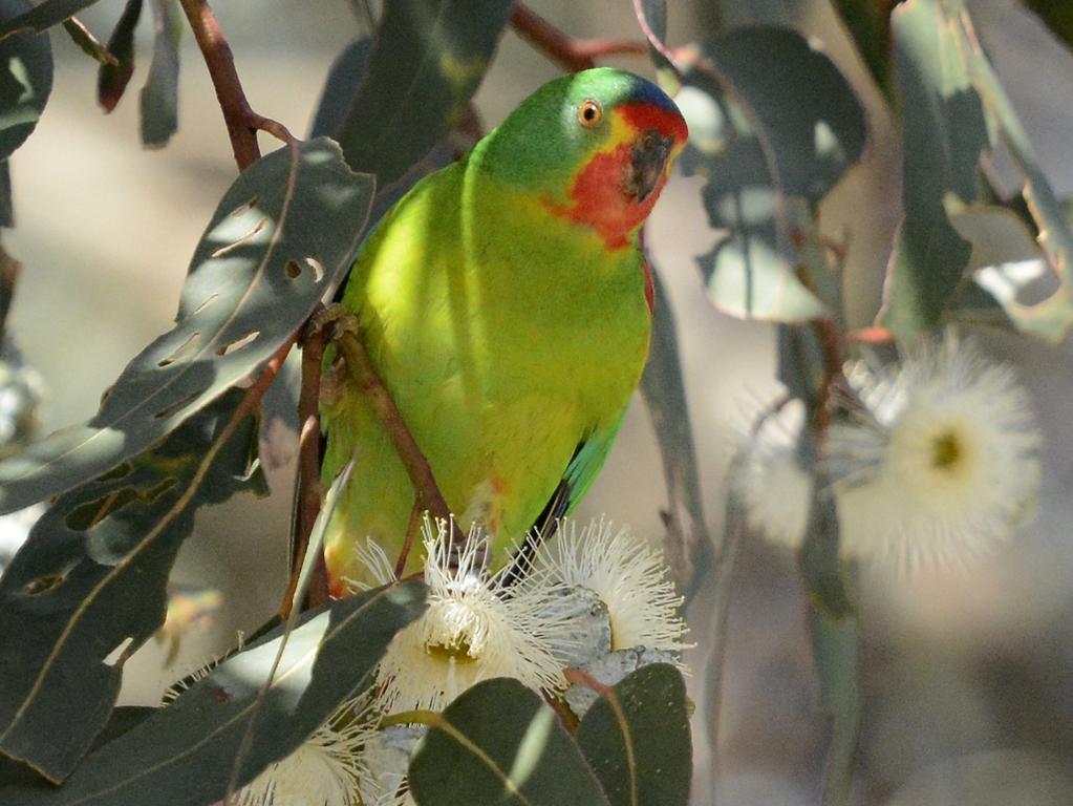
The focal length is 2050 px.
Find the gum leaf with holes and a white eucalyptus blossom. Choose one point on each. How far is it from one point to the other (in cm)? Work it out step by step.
Gum leaf with holes: pixel (768, 165), depth ≈ 49.5 cm
White eucalyptus blossom: pixel (935, 458), depth ≈ 52.2 cm
Difference across the image ≈ 8.4 cm
Depth difference = 52.2 - 49.5 = 2.7 cm
Straight-line distance = √(difference across the image² + depth difference²) = √(8.4² + 2.7²) = 8.8 cm
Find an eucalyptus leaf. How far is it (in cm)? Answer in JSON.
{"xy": [677, 446], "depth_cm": 52.6}
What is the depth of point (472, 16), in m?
0.455
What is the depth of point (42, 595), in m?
0.389
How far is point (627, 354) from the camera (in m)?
0.500
